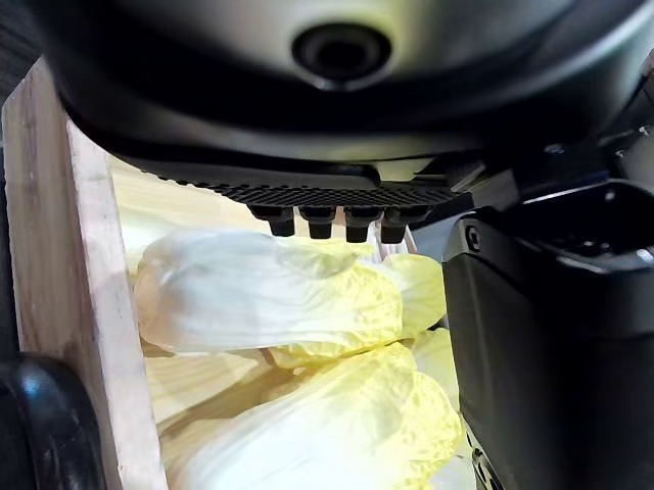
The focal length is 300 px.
The distance separating the surface at 122,468 and the surface at 495,467 is roughly 11.5 cm.
Between the surface at 122,468 and the surface at 46,83, the one that lies farther from the camera is the surface at 46,83.
The surface at 376,202 appears at a camera distance of 8.3 cm.
The surface at 366,308 has a depth from the camera of 21.7 cm.
The z-distance from the camera to the surface at 495,467 is 7.0 cm.
The surface at 376,202 and the surface at 46,83 sit about 15.1 cm from each other.
The straight-line distance between the surface at 366,308 and the surface at 92,281 is 15.4 cm.
The camera is separated from the surface at 336,30 by 3.5 cm.
